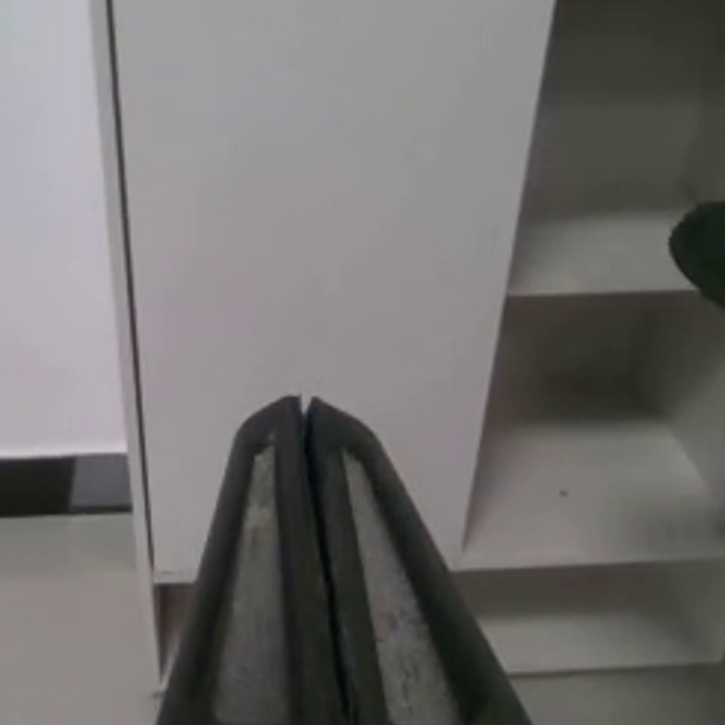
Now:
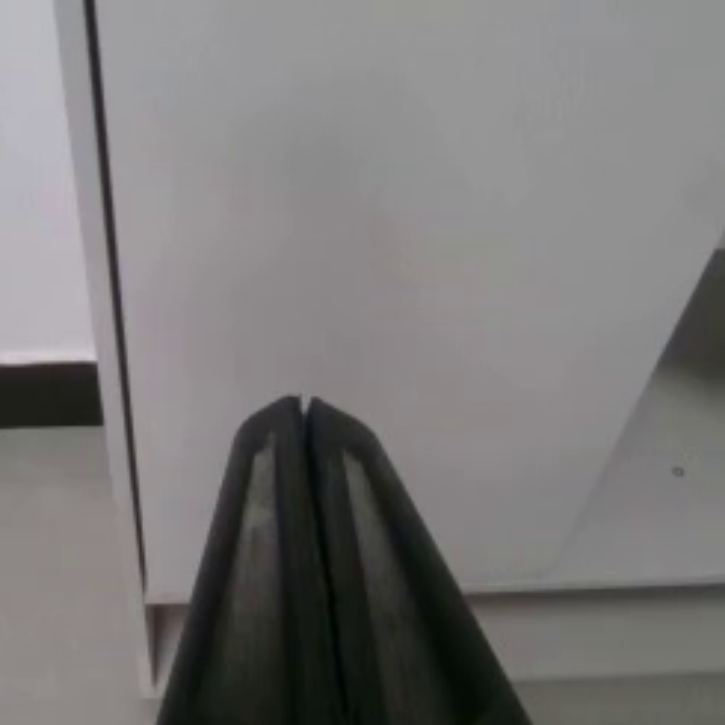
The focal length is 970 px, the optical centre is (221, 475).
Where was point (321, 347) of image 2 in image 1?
[268, 348]
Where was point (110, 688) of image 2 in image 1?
[128, 690]
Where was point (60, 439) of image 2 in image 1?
[89, 525]
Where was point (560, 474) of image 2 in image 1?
[446, 455]
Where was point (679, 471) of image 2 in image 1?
[556, 490]
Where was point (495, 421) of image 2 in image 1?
[392, 408]
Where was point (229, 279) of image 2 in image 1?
[206, 297]
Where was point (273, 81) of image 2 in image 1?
[225, 167]
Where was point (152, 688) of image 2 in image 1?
[159, 685]
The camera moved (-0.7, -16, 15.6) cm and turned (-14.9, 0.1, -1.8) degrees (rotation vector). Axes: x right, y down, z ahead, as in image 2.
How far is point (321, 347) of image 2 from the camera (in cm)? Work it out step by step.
Same point in image 1: (268, 348)
Lens distortion: small
Without the rotation = (268, 348) rotated by (14.9, -0.1, 1.8) degrees = (278, 78)
Disparity in y = 78 - 347 = -269 px
Pixels from centre = 78 - 475 = -397 px
Depth = (focal length * move down - pixels from centre * move ahead) / disparity = (970 * (-16) - (-397) * 15.6) / (-269) = (-15520 - (-6193.2)) / (-269) = -9326.8 / (-269) = 34.7 cm
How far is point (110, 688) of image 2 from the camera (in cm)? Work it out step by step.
Same point in image 1: (128, 690)
Lens distortion: small
Without the rotation = (128, 690) rotated by (14.9, -0.1, 1.8) degrees = (126, 431)
Disparity in y = 431 - 688 = -257 px
Pixels from centre = 431 - 475 = -44 px
Depth = (focal length * move down - pixels from centre * move ahead) / disparity = (970 * (-16) - (-44) * 15.6) / (-257) = (-15520 - (-686.4)) / (-257) = -14833.6 / (-257) = 57.7 cm
